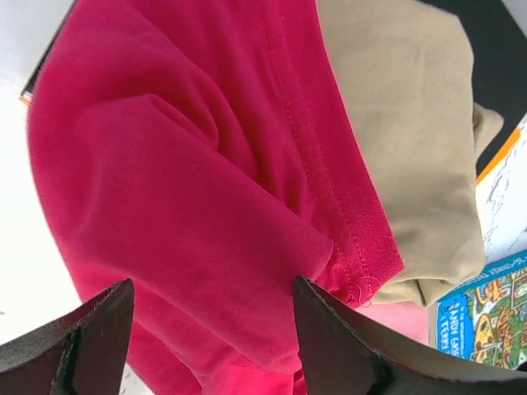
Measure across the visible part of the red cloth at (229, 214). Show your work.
Actual size ≈ 14.1 cm
Edge pixels: (69, 269), (365, 169)
Apparent size = √((365 − 69)² + (269 − 169)²) = 312 px
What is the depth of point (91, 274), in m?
0.162
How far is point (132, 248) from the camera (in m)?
0.150
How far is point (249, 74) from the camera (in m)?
0.169
